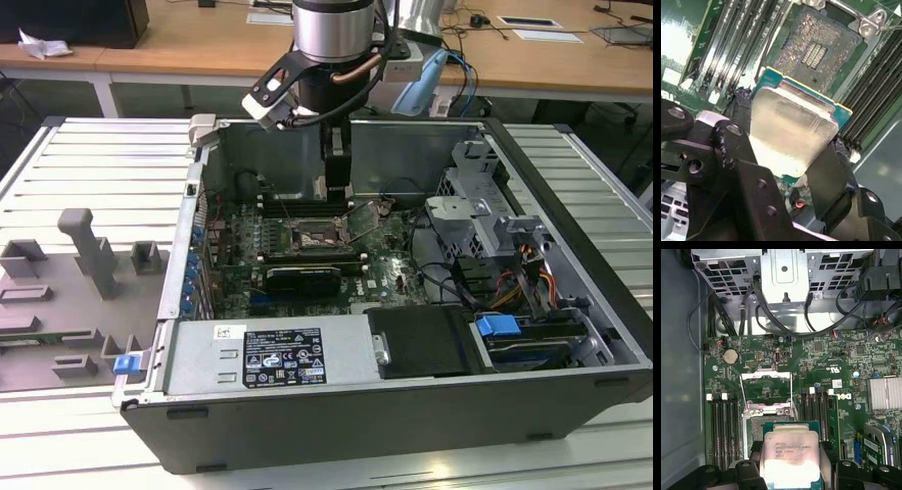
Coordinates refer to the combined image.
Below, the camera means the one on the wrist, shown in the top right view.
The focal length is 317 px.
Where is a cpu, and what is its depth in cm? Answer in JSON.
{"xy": [791, 127], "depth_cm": 14.5}
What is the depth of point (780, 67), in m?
0.25
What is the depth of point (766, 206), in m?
0.08
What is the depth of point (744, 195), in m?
0.08
